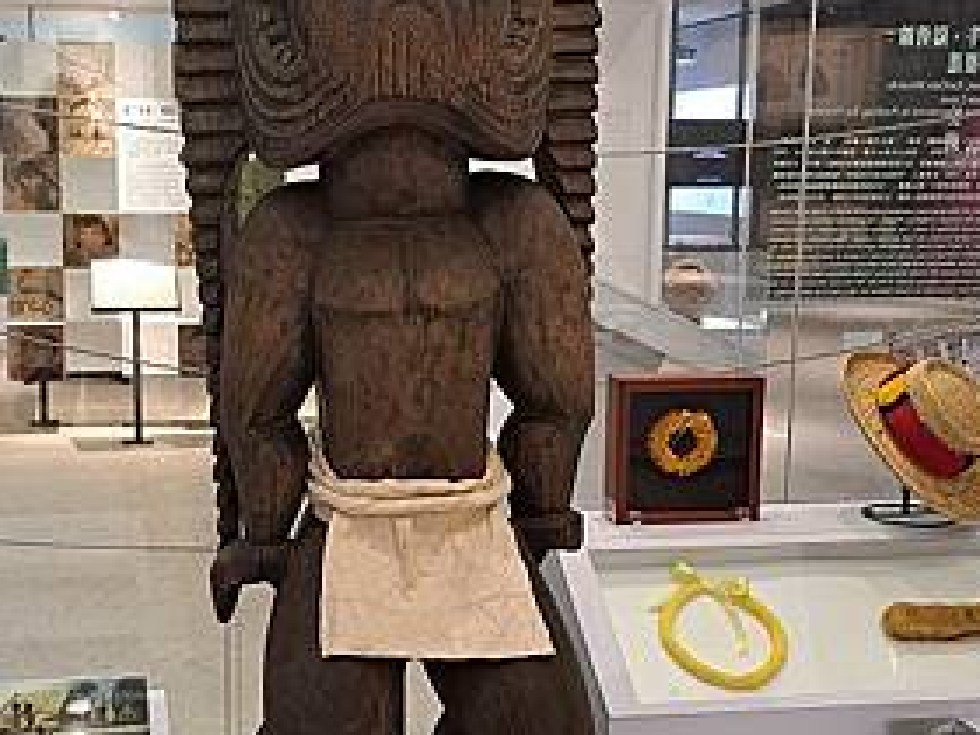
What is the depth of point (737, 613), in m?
1.96
